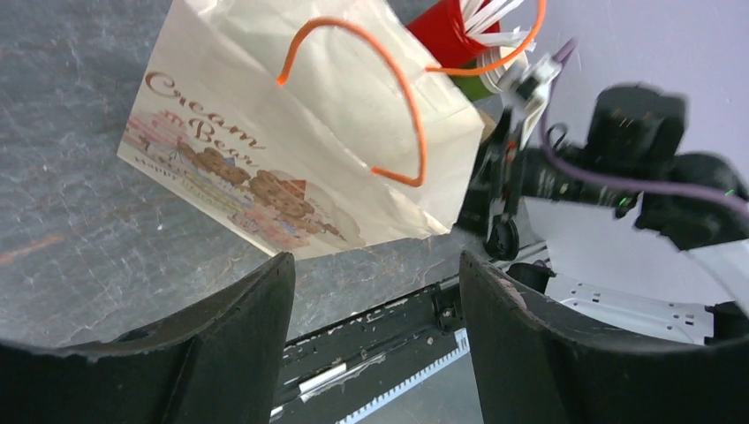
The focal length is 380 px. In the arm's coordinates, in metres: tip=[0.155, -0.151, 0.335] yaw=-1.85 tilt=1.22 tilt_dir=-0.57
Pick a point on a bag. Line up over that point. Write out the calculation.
Bag: at (263, 149)
Going straight down, the gripper lands at: (183, 288)
Offset right in the image ≈ -0.003 m
Offset up in the image ≈ 0.086 m
Image right, in the arm's axes = (cos(yaw), sin(yaw)) = (cos(-1.85), sin(-1.85)) = (-0.276, -0.961)
Image up, in the arm's axes = (-sin(yaw), cos(yaw)) = (0.961, -0.276)
Move = offset right * image right + offset up * image up = -0.003 * (-0.276, -0.961) + 0.086 * (0.961, -0.276) = (0.083, -0.021) m
Target = tip + move = (0.155, -0.151) + (0.083, -0.021) = (0.238, -0.172) m
Distance to move = sqrt(0.083^2 + (-0.021)^2) = 0.086 m
Lined up already (within 0.02 m)? 0.086 >= 0.02, so no
